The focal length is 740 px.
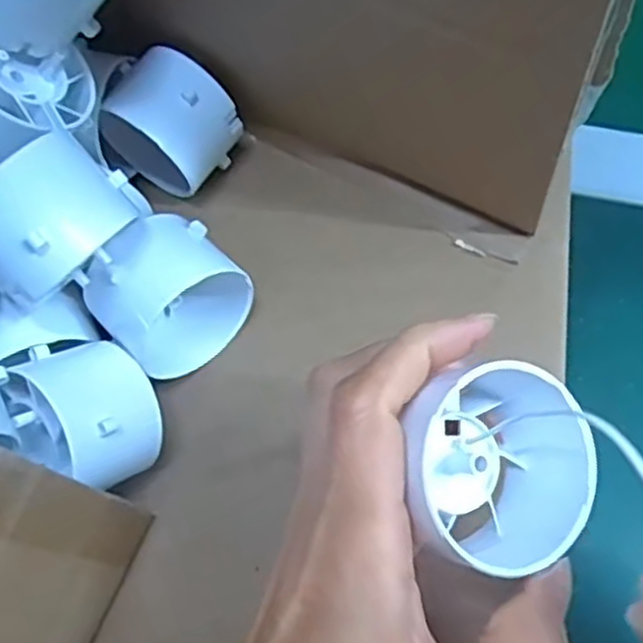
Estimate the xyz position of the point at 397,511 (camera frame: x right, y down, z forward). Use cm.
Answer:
(1.7, 4.3, 16.5)

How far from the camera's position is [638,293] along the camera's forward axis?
1.058 ft

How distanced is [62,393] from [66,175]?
67mm

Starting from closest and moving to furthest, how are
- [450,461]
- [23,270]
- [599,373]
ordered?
1. [450,461]
2. [23,270]
3. [599,373]

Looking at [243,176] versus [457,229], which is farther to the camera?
[243,176]

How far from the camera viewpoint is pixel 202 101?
0.286m

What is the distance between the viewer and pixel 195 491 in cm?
26.7

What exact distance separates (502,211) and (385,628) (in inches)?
6.97

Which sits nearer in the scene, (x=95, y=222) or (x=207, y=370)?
(x=95, y=222)

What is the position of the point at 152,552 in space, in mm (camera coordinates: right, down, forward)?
(-59, 80, 259)

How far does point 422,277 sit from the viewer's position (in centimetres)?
28.5

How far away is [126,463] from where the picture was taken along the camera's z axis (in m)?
0.244

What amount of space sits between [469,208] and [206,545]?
0.525ft

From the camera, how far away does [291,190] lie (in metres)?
0.310

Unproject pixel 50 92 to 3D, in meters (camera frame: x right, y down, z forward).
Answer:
(-0.092, -0.077, 0.254)

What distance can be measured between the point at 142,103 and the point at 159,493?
144mm

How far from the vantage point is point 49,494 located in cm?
19.2

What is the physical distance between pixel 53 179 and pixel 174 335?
7.5 centimetres

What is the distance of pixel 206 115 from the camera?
0.945ft

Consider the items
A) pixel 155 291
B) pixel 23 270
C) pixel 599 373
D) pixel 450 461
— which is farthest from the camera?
pixel 599 373

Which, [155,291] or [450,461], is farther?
[155,291]

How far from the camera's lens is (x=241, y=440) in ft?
0.905

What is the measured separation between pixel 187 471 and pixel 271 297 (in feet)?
0.243
